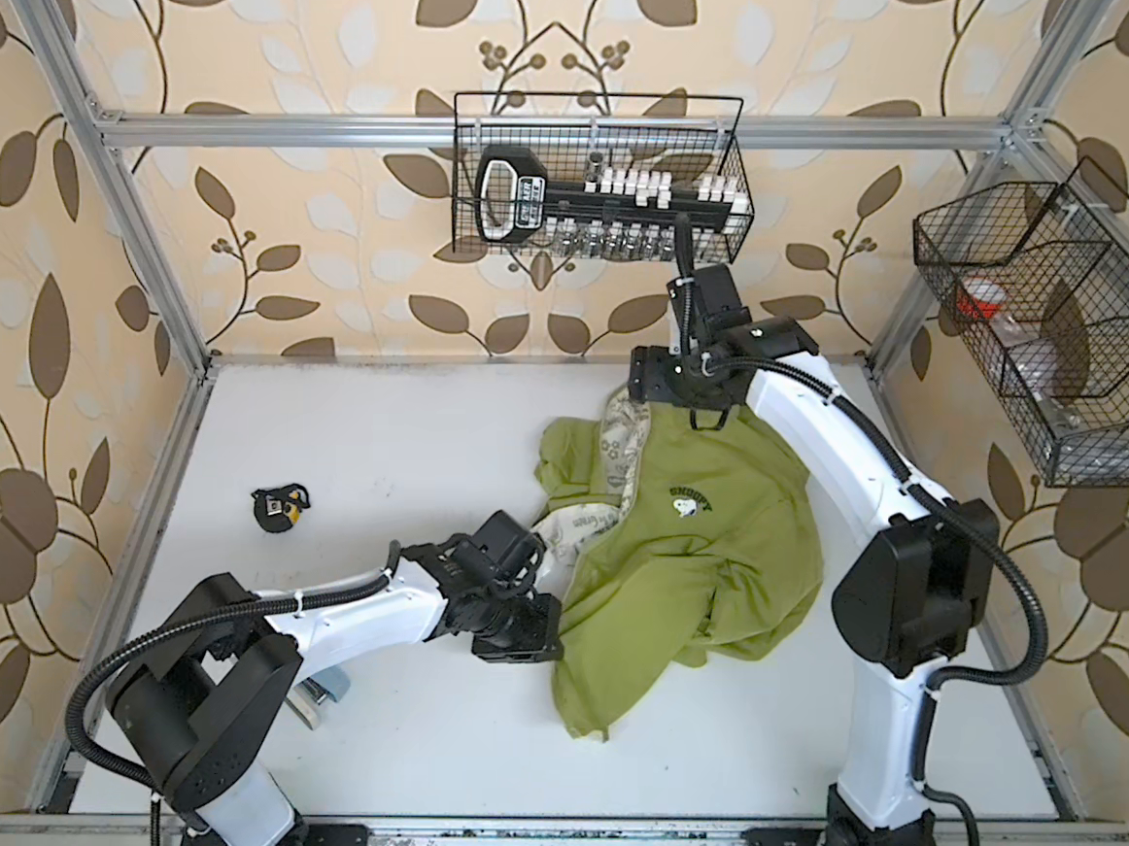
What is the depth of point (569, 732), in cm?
76.0
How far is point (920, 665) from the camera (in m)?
0.563
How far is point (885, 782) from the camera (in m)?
0.619
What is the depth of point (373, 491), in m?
1.062
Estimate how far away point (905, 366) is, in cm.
121.1
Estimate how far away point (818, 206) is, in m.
1.037
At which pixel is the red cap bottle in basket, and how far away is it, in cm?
(982, 299), 82.2 cm
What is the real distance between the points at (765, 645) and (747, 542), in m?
0.129
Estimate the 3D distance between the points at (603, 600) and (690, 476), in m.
0.233
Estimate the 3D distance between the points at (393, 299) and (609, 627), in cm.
62.9
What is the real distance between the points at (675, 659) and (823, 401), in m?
0.413
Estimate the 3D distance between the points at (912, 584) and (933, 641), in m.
0.090
